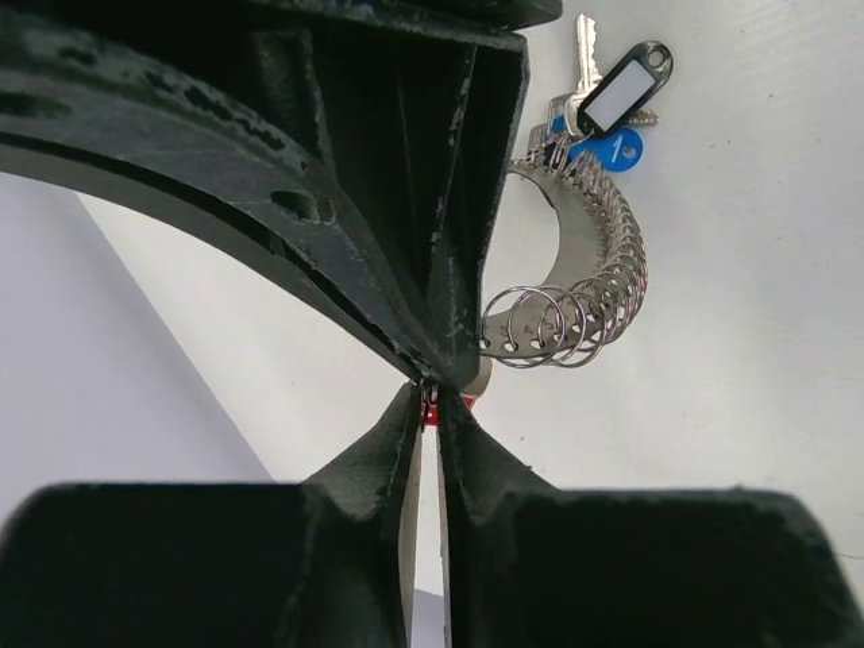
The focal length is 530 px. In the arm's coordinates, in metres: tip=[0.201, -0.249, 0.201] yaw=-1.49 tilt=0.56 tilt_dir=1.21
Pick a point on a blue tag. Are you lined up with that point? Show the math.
Blue tag: at (618, 149)
Spot straight below the gripper: (610, 178)
Error right in the image ≈ 0.004 m
Error up in the image ≈ 0.019 m
Image right, in the arm's axes = (cos(yaw), sin(yaw)) = (cos(-1.49), sin(-1.49)) = (0.081, -0.997)
Image up, in the arm's axes = (-sin(yaw), cos(yaw)) = (0.997, 0.081)
Move = error right · image right + error up · image up = 0.004 · (0.081, -0.997) + 0.019 · (0.997, 0.081) = (0.019, -0.002) m
New position = tip + move = (0.201, -0.249) + (0.019, -0.002) = (0.220, -0.251) m
Length of the move = √(0.019² + (-0.002)²) = 0.019 m
Lined up (within 0.02 m)? 0.019 < 0.02, so yes
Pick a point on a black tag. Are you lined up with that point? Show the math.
Black tag: at (624, 89)
Spot straight below the gripper: (610, 178)
Error right in the image ≈ 0.000 m
Error up in the image ≈ 0.044 m
Image right, in the arm's axes = (cos(yaw), sin(yaw)) = (cos(-1.49), sin(-1.49)) = (0.081, -0.997)
Image up, in the arm's axes = (-sin(yaw), cos(yaw)) = (0.997, 0.081)
Move = error right · image right + error up · image up = 0.000 · (0.081, -0.997) + 0.044 · (0.997, 0.081) = (0.044, 0.004) m
New position = tip + move = (0.201, -0.249) + (0.044, 0.004) = (0.245, -0.245) m
Length of the move = √(0.044² + 0.004²) = 0.044 m
Lined up (within 0.02 m)? 0.044 ≥ 0.02, so no
